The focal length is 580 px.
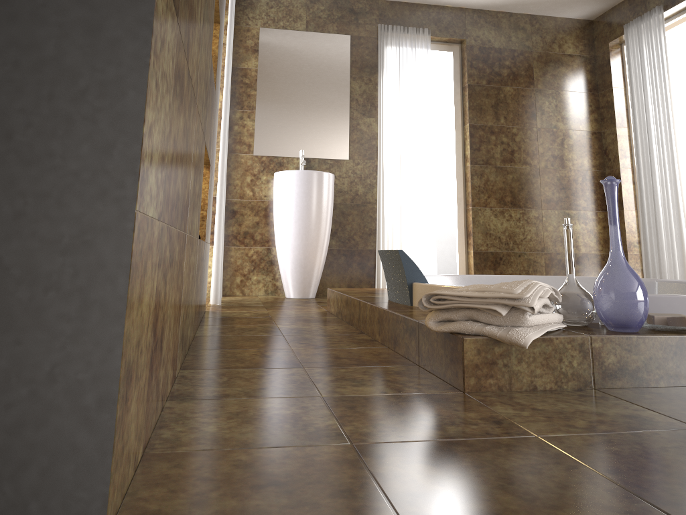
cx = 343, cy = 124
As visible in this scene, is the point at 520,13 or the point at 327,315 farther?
the point at 520,13

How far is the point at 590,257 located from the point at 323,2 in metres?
3.15

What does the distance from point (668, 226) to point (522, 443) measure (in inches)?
155

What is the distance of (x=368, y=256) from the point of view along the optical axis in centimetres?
458

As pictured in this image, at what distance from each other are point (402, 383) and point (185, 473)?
723 mm

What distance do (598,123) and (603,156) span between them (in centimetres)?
31

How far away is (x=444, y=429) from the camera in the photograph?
41.6 inches

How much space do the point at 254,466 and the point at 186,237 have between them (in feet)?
2.49

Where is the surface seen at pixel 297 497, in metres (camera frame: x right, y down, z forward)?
(-0.06, 0.48, 0.75)

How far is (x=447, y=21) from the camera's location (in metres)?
5.16

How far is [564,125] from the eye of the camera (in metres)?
5.16

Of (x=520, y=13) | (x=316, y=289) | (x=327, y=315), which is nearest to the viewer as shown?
(x=327, y=315)

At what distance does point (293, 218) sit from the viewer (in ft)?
13.5

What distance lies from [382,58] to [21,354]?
4403 mm

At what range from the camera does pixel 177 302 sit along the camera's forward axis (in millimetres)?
1376

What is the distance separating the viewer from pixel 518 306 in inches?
53.8

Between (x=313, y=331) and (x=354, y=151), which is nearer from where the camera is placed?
(x=313, y=331)

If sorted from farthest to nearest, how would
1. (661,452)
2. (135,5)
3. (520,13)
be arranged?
1. (520,13)
2. (661,452)
3. (135,5)

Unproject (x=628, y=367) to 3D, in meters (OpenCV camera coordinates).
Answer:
(0.71, 0.60, 1.43)

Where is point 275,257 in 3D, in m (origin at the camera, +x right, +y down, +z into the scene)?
(-0.52, 1.02, 4.44)

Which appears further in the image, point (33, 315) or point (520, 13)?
point (520, 13)

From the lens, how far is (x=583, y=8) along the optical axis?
17.0 ft

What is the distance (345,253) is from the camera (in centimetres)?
455
